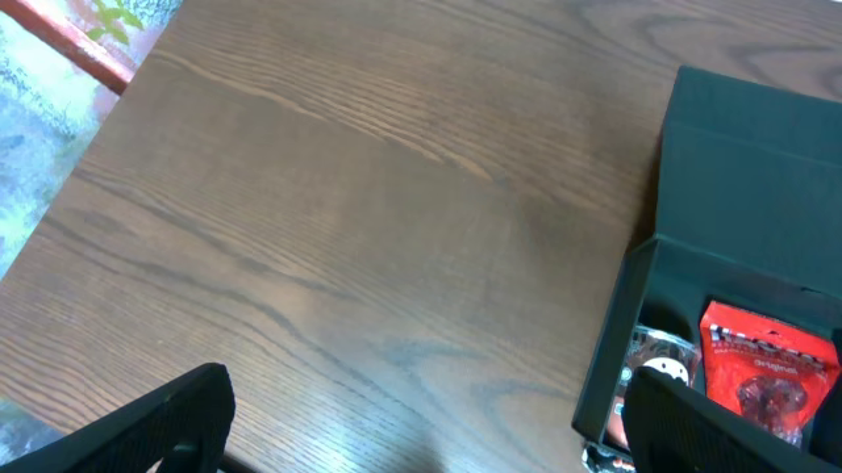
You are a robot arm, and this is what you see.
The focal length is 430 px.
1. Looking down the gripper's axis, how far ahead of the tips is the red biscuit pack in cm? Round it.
roughly 21 centimeters
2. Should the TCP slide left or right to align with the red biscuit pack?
right
